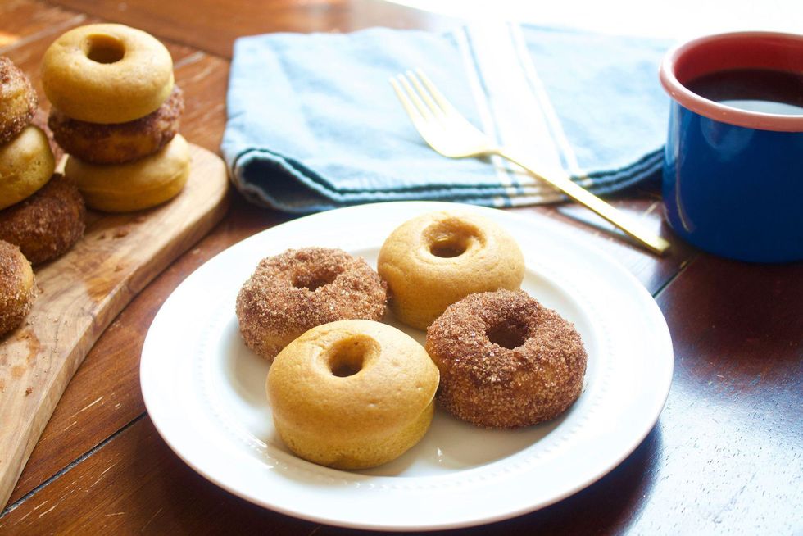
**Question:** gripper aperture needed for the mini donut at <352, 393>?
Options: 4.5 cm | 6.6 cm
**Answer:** 6.6 cm

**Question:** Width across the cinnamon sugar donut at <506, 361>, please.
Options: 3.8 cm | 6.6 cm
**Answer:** 6.6 cm

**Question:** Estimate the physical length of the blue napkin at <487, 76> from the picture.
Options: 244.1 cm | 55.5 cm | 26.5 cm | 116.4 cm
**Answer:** 26.5 cm

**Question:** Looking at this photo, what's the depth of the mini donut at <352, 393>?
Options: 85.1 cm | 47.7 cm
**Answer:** 47.7 cm

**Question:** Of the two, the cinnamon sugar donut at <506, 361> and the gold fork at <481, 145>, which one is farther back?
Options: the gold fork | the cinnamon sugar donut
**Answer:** the gold fork

